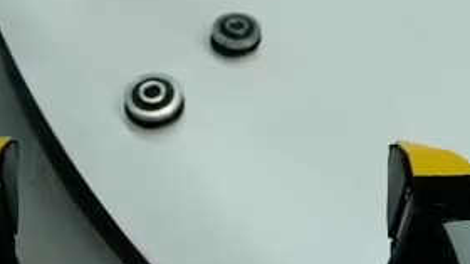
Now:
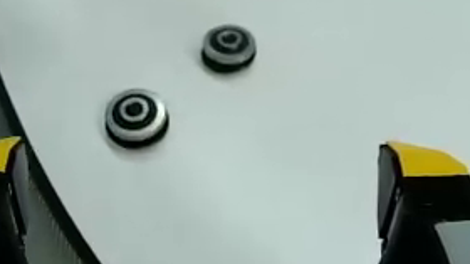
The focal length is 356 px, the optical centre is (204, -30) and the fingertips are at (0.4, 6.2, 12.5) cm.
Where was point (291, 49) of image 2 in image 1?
[293, 38]
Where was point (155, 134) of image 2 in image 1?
[172, 115]
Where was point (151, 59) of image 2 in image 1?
[163, 47]
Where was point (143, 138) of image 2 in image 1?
[161, 119]
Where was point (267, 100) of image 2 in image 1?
[273, 86]
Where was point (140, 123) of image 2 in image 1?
[158, 105]
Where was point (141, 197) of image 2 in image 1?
[161, 178]
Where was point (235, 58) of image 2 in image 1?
[243, 43]
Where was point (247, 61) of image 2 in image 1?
[254, 46]
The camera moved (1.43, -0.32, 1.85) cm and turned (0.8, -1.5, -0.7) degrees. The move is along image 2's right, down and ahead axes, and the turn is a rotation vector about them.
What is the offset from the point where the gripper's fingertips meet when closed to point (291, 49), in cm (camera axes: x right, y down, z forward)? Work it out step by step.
In image 1: (293, 38)
Lens distortion: small
Corrected for the turn = (293, 38) rotated by (-0.8, 1.5, 0.7) degrees = (302, 45)
Parallax in x = 302 - 291 = 11 px
Pixels from centre = 302 - 204 = 98 px
Depth = (focal length * move right - pixels from centre * move ahead) / parallax = (356 * 1.43 - 98 * 1.85) / 11 = (509.08 - 181.3) / 11 = 327.78 / 11 = 29.8 cm
Right of the camera ≈ 7.6 cm
Down from the camera ≈ 6.9 cm
From the fingertips = (right, down, depth) - fingertips = (7.6, 6.9, 29.8) - (0.4, 6.2, 12.5) = (7.2, 0.7, 17.3) cm
Between the fingers? no
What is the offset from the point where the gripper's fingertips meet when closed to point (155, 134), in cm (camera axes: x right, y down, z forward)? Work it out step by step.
In image 1: (172, 115)
Lens distortion: too large to triangulate
Depth by eye ≈ 21.1 cm
Right of the camera ≈ -3.2 cm
Down from the camera ≈ 10.5 cm
From the fingertips = (right, down, depth) - fingertips = (-3.2, 10.5, 21.1) - (0.4, 6.2, 12.5) = (-3.6, 4.3, 8.6) cm
Between the fingers? no
